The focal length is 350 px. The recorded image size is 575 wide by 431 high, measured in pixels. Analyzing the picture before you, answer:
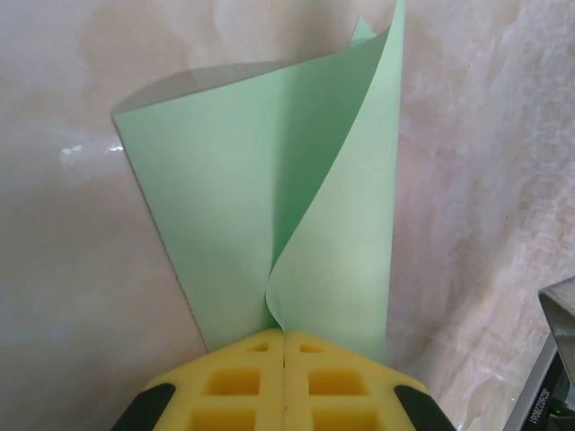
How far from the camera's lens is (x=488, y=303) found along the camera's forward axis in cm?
20.5

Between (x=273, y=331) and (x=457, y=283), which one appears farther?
(x=457, y=283)

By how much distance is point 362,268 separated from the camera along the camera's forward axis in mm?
100

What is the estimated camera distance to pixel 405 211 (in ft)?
0.426

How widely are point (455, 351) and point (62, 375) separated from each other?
18.1 cm

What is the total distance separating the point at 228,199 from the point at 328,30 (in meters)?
0.053

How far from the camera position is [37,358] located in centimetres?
5.9

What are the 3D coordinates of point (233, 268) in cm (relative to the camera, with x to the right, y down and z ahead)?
(-1.1, 1.1, 8.0)

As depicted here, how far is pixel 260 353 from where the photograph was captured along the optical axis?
0.249ft

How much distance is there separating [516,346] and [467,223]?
0.513 feet

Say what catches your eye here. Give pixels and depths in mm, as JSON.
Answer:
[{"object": "tabletop", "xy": [54, 287], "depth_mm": 59}, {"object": "light green paper sheet", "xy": [252, 198], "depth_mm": 80}]

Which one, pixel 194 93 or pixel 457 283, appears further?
pixel 457 283

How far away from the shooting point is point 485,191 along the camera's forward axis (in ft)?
0.585

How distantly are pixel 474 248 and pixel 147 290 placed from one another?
16.6cm

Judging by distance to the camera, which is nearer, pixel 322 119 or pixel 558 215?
pixel 322 119

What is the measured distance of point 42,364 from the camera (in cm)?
5.9

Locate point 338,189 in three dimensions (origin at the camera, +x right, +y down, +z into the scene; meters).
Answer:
(0.015, -0.007, 0.092)

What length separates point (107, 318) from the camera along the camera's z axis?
6.5 centimetres
